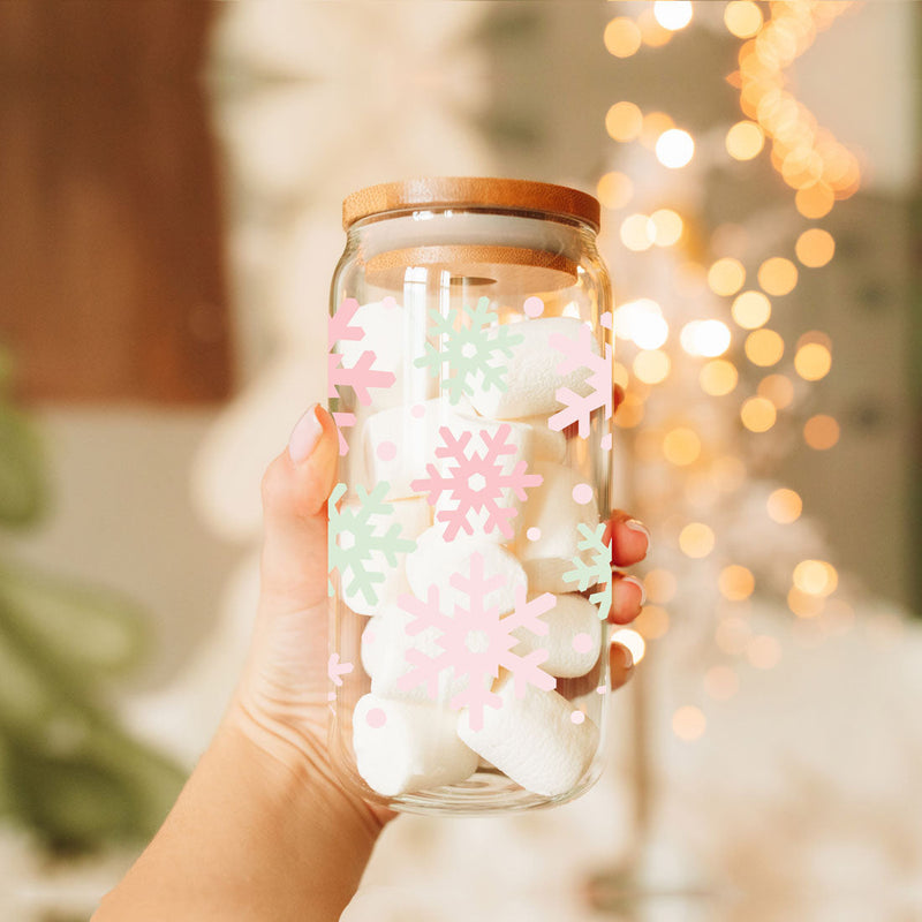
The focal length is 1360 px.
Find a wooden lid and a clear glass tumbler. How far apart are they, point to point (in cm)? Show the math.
Wooden lid: at (471, 197), depth ≈ 34.0 cm
Clear glass tumbler: at (471, 496), depth ≈ 33.5 cm
Gap across the image ≈ 7.5 cm
Depth gap = 34.0 − 33.5 = 0.5 cm
Total distance = √(gap across the image² + depth gap²) = √(7.5² + 0.5²) = 7.5 cm
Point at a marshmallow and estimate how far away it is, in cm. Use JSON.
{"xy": [534, 739], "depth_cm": 34.1}
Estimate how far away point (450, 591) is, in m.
0.34
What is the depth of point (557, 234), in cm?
35.7
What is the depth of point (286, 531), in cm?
41.1
